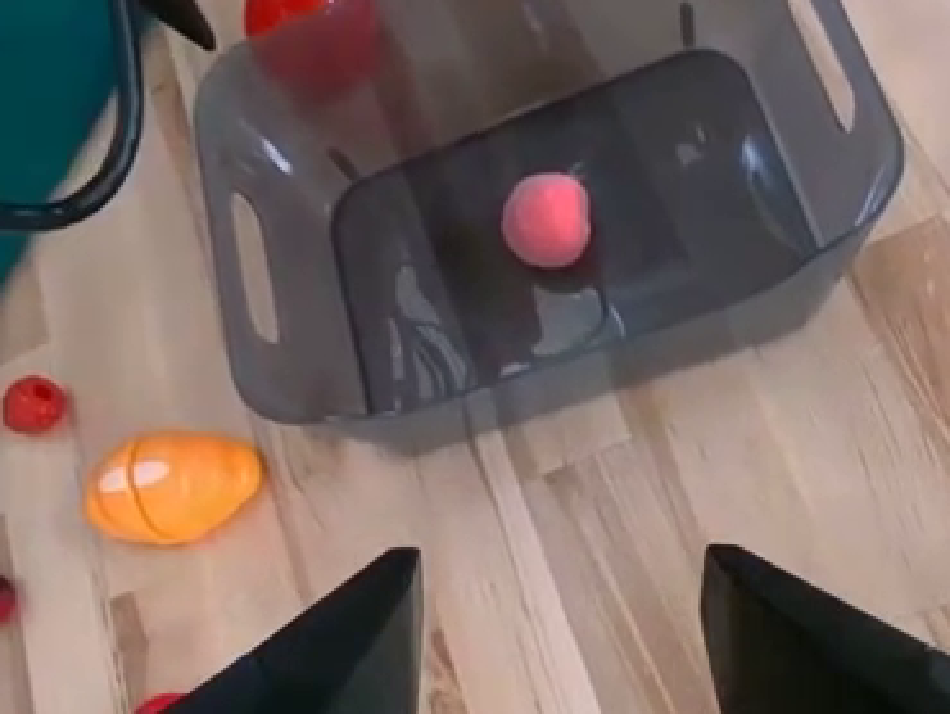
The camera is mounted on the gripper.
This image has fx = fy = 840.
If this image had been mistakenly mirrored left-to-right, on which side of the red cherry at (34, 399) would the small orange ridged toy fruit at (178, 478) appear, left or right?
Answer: Left.
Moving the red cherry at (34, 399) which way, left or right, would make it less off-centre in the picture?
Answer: Right.
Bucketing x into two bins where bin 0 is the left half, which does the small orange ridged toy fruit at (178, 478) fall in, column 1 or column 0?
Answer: Column 0.
